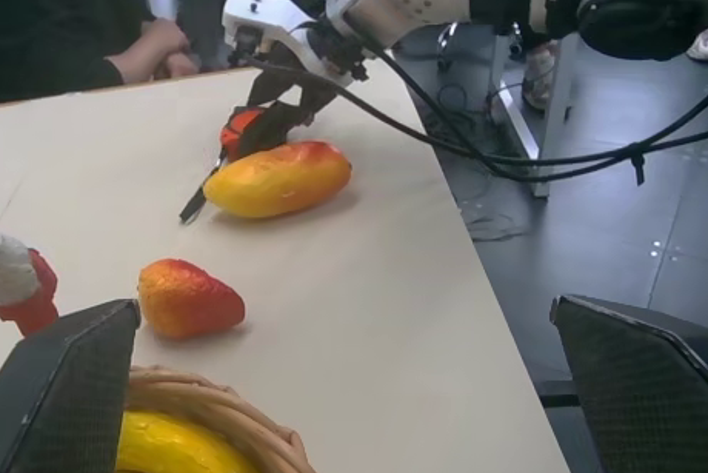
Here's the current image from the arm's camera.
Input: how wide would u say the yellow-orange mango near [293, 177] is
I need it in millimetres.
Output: 50
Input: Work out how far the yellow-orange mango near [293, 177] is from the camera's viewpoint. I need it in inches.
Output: 18.8
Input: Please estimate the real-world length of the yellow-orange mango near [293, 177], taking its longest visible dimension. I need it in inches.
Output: 4.4
